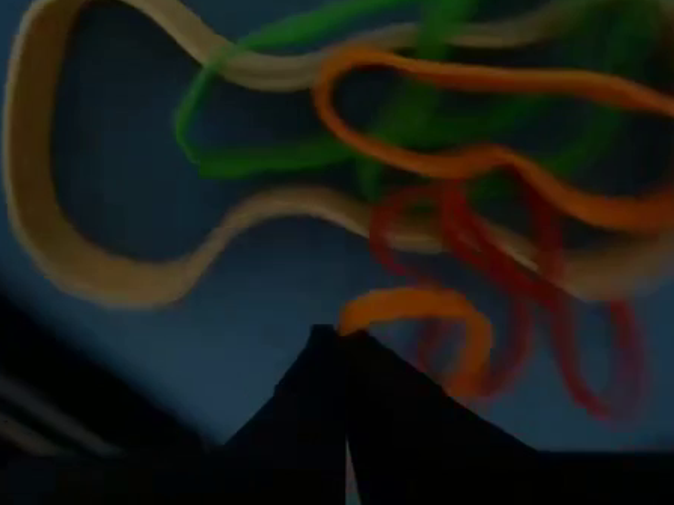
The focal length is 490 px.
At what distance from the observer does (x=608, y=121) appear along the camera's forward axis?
3.68 inches

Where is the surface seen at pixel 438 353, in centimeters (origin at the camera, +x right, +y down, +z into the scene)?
(2.5, 2.6, 12.6)

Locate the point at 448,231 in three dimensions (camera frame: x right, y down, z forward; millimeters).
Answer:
(22, -4, 101)

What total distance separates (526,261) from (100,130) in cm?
9.2

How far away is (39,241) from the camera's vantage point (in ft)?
0.330

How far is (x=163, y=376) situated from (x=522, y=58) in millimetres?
117

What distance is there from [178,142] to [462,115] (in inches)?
2.20

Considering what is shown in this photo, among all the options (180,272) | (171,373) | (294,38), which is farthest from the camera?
(171,373)

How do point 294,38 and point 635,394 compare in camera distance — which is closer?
point 294,38

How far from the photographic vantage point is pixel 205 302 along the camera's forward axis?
0.120 m

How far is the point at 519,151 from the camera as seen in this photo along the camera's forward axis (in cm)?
9.7

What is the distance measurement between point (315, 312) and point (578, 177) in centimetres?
6.5

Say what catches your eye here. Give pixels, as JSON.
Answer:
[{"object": "small orange rubber band", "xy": [410, 306]}]

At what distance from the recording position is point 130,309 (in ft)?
0.402

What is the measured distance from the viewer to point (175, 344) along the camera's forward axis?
0.422ft

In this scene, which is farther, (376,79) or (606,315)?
(606,315)

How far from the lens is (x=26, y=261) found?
0.112 m

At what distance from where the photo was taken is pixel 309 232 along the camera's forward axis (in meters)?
0.110
